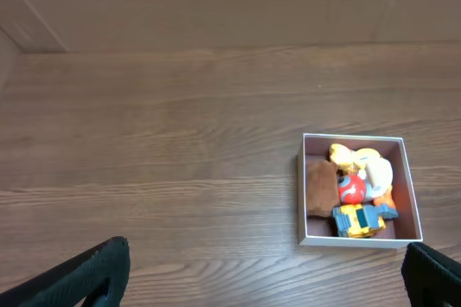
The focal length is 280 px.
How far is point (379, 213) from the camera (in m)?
0.49
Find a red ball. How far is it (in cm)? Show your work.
Position in the image: (352, 189)
Edge pixels: (338, 189), (366, 189)
Apparent span = 366 - 338 = 28 px
True span ≈ 5.0 cm
Depth = focal length × true span / apparent span = 280 × 5.0 / 28 = 50.0 cm
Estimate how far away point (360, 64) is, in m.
0.73
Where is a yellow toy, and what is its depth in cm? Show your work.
Position in the image: (358, 220)
Edge pixels: (335, 222), (382, 219)
Apparent span = √((382 - 335)² + (222 - 219)²) = 47 px
True span ≈ 8.0 cm
Depth = focal length × true span / apparent span = 280 × 8.0 / 47 = 47.7 cm
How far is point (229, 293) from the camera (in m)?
0.49
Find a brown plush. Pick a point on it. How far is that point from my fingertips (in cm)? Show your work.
Where the fingertips would meet: at (266, 251), depth ≈ 9.5 cm
Brown plush: at (322, 189), depth ≈ 48.9 cm
Ahead = object depth - fingertip depth = 48.9 - 9.5 = 39.4 cm
Right of the fingertips ≈ 9.3 cm
Down from the fingertips ≈ 3.2 cm
Straight-line distance = √(ahead² + right² + down²) = √(39.4² + 9.3² + 3.2²) = 40.6 cm
